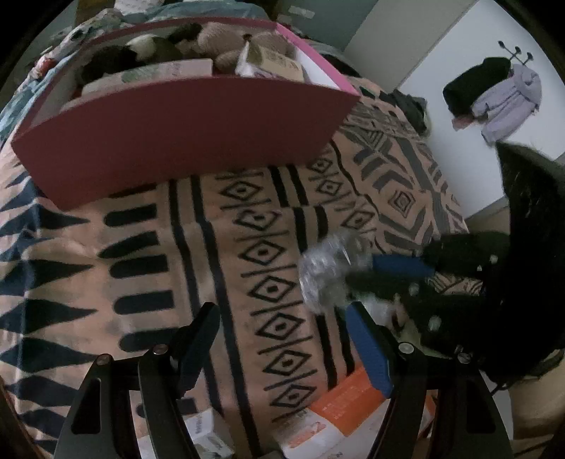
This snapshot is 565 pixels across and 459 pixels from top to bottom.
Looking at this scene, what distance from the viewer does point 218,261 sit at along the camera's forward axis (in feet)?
0.559

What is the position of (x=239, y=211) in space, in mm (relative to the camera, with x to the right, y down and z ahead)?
(-40, -33, 192)

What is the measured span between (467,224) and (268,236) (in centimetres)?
152.7

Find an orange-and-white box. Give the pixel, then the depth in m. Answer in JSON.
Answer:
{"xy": [339, 406], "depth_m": 0.130}

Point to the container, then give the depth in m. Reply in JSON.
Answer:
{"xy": [184, 131], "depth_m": 0.130}

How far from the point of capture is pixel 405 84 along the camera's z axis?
114.6 cm

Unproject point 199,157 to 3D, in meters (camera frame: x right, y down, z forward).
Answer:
(-0.072, -0.078, 0.166)

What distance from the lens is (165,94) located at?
9.3 cm

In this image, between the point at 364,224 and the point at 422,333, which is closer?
the point at 422,333

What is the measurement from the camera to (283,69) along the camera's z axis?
0.569ft

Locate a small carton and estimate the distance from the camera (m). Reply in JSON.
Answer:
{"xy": [279, 64], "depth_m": 0.171}

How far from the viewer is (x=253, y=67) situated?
5.94 inches

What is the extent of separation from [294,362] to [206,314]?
0.335ft

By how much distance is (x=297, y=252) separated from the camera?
0.197 metres

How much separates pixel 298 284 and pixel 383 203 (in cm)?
16.7

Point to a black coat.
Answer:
(473, 85)

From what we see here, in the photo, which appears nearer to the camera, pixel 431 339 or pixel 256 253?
pixel 431 339

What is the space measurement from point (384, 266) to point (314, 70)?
0.727 ft

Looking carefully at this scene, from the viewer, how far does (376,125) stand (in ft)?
1.123

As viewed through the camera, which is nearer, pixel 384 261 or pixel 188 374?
pixel 188 374

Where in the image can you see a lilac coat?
(509,99)

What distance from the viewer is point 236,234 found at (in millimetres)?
165

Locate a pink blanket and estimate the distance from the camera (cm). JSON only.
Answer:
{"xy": [247, 219], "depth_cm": 16.9}
